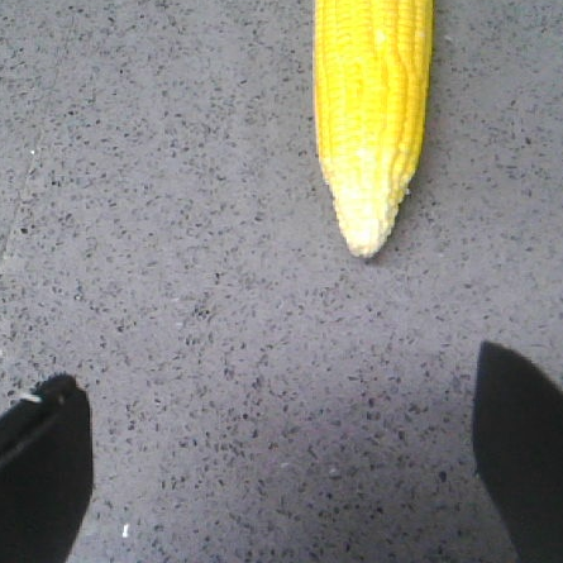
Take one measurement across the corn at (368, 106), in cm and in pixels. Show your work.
Real span ≈ 4.3 cm
Endpoints: (315, 106), (425, 106)
Apparent span = 425 - 315 = 110 px
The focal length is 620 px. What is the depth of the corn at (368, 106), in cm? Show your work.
Depth = focal length * real span / apparent span = 620 * 4.3 / 110 = 24.2 cm
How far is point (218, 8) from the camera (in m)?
0.311
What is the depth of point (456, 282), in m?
0.245
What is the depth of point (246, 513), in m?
0.210
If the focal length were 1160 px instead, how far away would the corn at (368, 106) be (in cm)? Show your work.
Depth = focal length * real span / apparent span = 1160 * 4.3 / 110 = 45.3 cm
